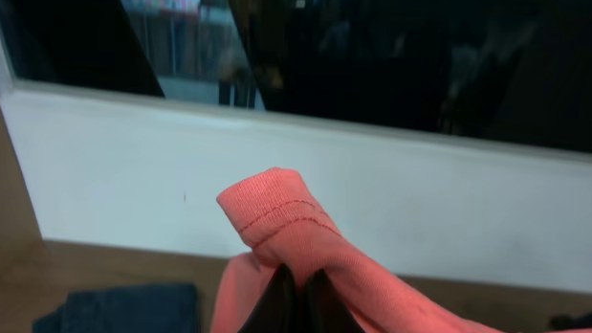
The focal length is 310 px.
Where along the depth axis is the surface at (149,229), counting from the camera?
748 mm
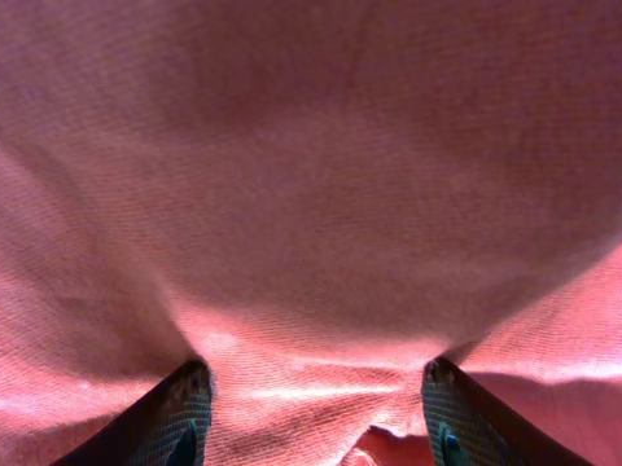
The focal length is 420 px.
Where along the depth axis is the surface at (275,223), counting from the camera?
76 mm
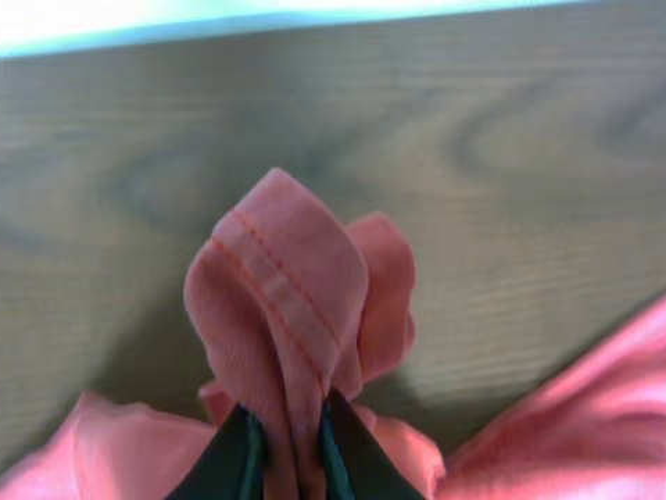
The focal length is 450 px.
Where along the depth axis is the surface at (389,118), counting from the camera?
283 mm
